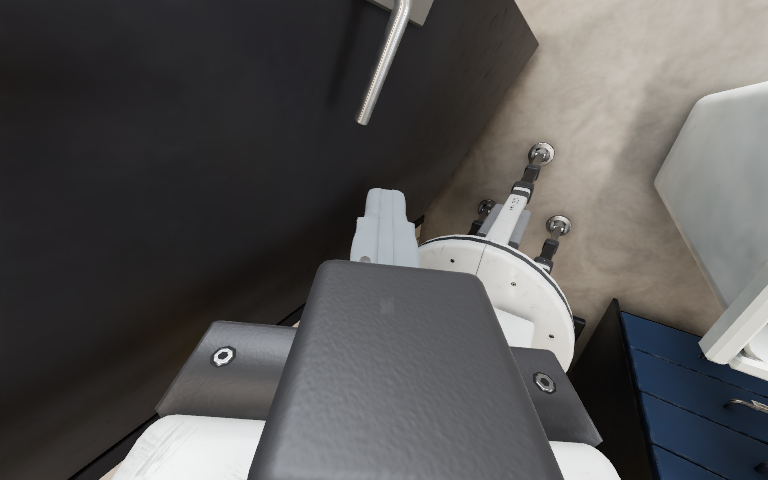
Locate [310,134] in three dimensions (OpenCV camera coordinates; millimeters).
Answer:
(-98, -141, 367)

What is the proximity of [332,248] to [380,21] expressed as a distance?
1.690 ft

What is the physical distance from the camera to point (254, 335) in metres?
0.060

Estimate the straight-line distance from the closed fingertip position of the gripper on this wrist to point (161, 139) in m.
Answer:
0.204

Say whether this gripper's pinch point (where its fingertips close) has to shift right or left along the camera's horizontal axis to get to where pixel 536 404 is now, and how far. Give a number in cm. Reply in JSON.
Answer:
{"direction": "right", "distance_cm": 3.0}

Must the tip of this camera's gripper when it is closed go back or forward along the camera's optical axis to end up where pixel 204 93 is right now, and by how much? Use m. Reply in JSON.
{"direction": "forward", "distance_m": 0.063}

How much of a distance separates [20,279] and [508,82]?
1296 mm

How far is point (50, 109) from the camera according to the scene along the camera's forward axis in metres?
0.167

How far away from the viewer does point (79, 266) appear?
244 mm

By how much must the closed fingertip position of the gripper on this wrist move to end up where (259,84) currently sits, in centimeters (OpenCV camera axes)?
(-12.0, -12.6, 9.6)

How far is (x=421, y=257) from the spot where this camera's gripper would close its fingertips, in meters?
0.339

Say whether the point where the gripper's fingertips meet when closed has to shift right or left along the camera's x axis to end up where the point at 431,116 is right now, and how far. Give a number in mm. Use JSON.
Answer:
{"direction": "right", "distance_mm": 114}

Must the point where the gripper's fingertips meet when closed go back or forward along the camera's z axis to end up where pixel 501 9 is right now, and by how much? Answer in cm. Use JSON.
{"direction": "forward", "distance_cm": 40.5}

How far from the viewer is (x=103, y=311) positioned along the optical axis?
0.970ft

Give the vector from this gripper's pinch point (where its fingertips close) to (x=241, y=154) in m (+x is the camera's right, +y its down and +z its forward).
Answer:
(-0.157, -0.071, 0.133)

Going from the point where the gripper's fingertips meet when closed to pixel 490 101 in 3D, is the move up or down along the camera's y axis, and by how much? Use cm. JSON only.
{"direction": "up", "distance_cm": 49.6}

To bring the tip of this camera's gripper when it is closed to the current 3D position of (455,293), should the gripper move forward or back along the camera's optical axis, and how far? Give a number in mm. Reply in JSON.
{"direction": "back", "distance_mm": 120}

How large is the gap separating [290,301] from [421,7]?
69.2cm

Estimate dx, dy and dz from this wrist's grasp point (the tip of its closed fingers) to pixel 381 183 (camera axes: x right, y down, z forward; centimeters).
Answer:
(-0.7, -12.1, 53.3)

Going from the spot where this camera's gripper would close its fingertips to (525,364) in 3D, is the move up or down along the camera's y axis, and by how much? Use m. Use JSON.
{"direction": "down", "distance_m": 0.051}
